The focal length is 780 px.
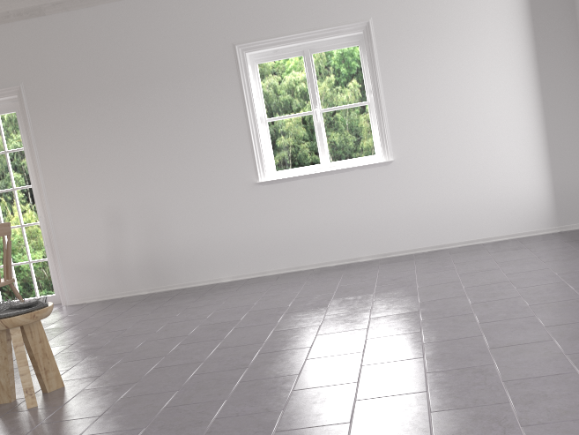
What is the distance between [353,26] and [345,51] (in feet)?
0.98

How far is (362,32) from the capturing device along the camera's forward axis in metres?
6.93

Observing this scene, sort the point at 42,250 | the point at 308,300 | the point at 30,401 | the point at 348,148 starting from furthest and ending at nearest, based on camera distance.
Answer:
the point at 42,250, the point at 348,148, the point at 308,300, the point at 30,401

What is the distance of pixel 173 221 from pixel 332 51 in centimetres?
213

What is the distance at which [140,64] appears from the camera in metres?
7.17

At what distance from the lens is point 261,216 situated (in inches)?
282

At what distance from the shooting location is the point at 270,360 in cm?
412

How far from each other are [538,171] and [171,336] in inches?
140

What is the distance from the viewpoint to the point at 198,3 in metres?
7.04

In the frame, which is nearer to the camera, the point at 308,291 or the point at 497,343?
the point at 497,343

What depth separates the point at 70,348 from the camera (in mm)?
5376

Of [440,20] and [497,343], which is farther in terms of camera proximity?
[440,20]

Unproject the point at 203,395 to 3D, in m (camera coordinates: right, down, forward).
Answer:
(-0.41, 0.84, 3.68)

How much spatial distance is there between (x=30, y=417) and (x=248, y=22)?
4246mm

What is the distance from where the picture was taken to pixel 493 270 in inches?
218

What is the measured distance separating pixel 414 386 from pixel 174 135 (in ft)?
14.7

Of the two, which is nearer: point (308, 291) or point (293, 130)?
point (308, 291)

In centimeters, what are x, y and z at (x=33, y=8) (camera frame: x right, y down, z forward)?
(-227, -185, 716)

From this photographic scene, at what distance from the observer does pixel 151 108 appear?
23.6ft

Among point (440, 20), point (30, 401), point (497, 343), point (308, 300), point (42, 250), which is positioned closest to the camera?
point (497, 343)

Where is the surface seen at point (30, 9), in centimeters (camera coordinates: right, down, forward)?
(-230, -184, 717)

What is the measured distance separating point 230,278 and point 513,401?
4.60m

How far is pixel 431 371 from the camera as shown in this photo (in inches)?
134
